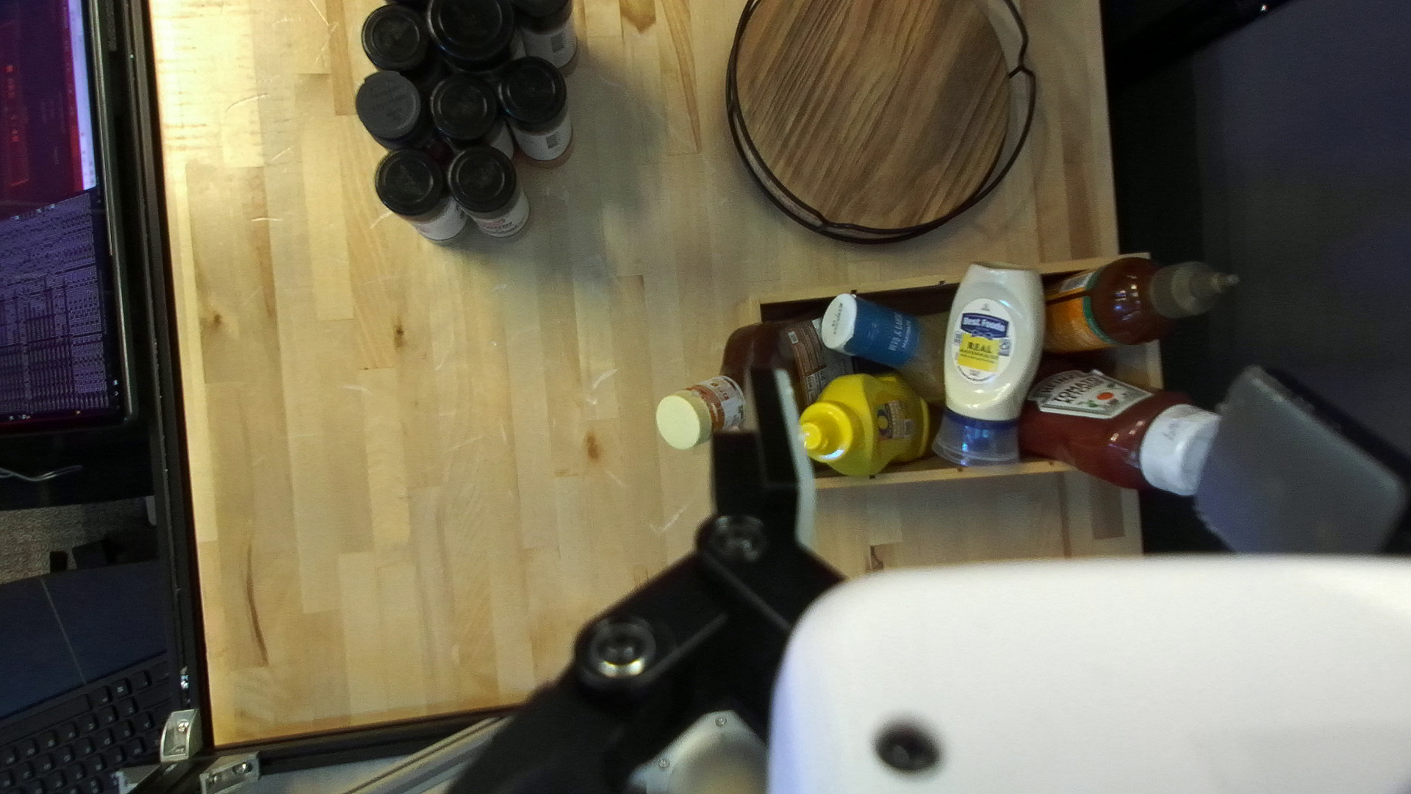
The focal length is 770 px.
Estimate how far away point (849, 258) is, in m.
0.641
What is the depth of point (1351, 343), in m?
0.638
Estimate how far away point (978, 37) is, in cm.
62.6
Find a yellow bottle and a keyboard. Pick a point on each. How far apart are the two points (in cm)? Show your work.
Yellow bottle: pixel (864, 428), depth ≈ 52.3 cm
Keyboard: pixel (90, 734), depth ≈ 74.6 cm
Offset across the image ≈ 76.4 cm
Depth offset = 74.6 - 52.3 = 22.3 cm
Total distance = √(offset across the image² + depth offset²) = √(76.4² + 22.3²) = 79.6 cm
